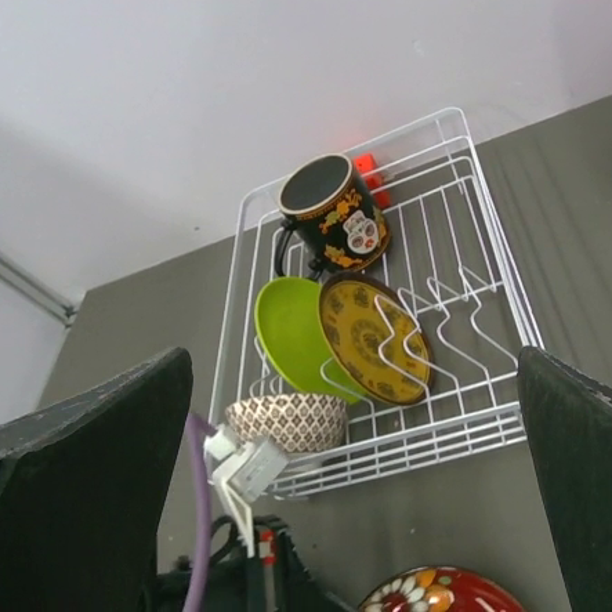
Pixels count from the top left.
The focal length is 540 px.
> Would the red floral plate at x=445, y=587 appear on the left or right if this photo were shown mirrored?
left
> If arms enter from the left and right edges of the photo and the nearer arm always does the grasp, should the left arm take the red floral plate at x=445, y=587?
no
